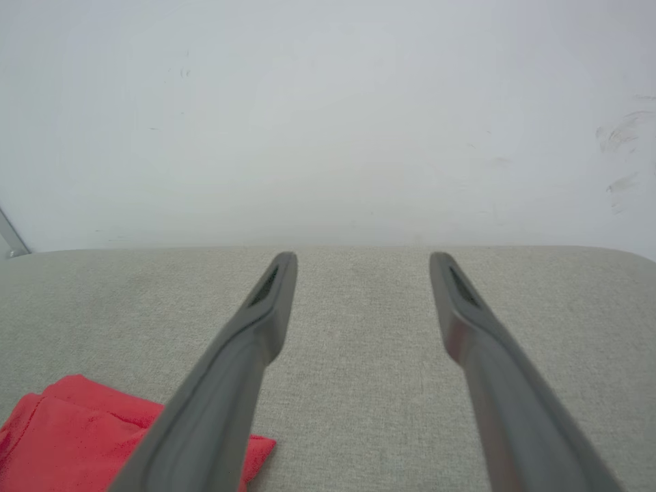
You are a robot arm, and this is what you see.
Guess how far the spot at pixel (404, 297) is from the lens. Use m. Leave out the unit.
0.367
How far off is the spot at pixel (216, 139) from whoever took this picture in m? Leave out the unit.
0.651
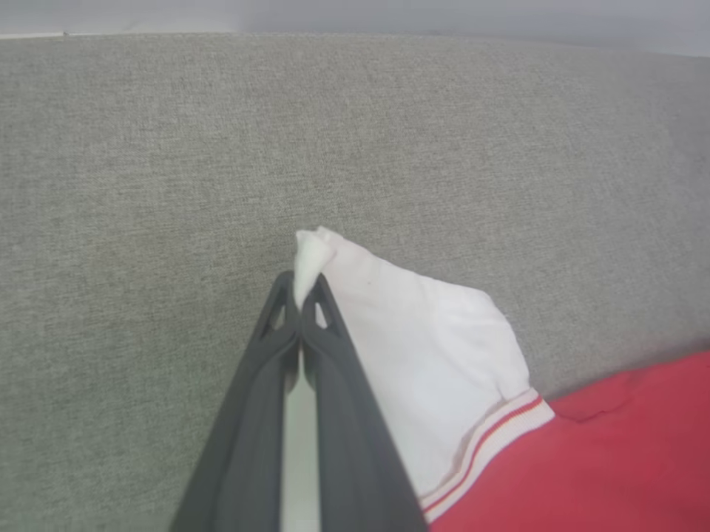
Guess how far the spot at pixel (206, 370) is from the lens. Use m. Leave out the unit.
0.147
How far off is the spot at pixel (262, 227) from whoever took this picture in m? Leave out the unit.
0.169
